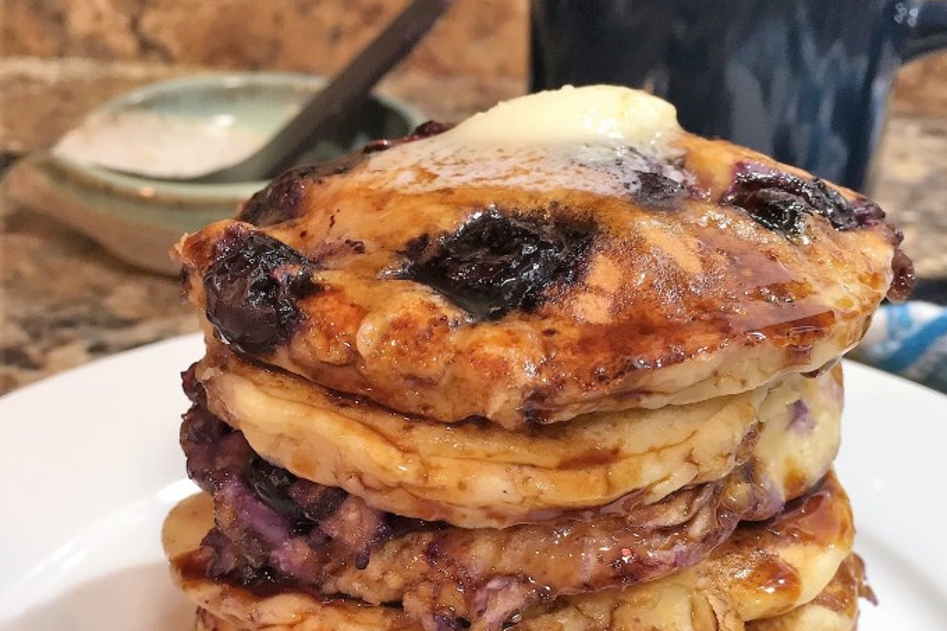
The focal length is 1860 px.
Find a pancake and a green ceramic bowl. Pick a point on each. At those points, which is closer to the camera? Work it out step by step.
Pancake: at (545, 263), depth ≈ 18.1 cm
Green ceramic bowl: at (176, 138), depth ≈ 36.6 cm
Compare the depths: 18.1 < 36.6
Answer: pancake
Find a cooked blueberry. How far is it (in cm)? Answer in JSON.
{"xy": [500, 259], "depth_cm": 18.1}
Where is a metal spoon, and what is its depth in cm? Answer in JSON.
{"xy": [337, 91], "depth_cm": 32.5}
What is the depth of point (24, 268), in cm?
34.1
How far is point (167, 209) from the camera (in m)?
0.312
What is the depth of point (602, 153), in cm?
20.0
